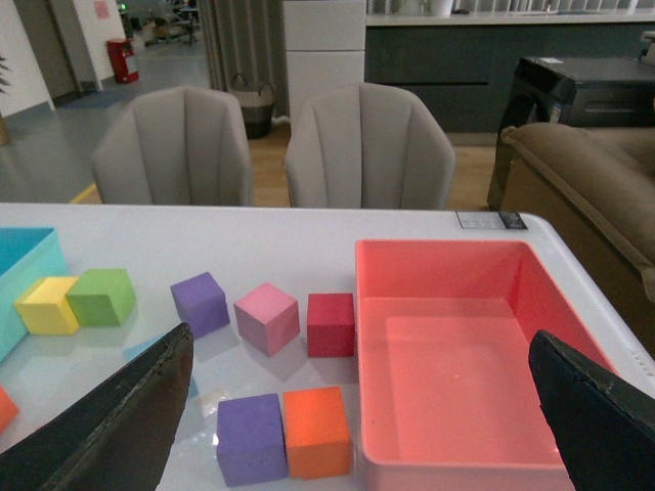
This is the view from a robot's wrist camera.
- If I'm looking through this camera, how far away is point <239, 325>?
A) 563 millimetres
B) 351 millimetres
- A)
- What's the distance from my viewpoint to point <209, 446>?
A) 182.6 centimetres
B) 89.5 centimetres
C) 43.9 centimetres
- C)
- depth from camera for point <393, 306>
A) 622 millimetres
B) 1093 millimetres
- A)
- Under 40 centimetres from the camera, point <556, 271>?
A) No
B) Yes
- A)
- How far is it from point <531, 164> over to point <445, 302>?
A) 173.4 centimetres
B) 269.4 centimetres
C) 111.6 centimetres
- C)
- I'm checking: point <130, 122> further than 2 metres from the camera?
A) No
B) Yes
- A)
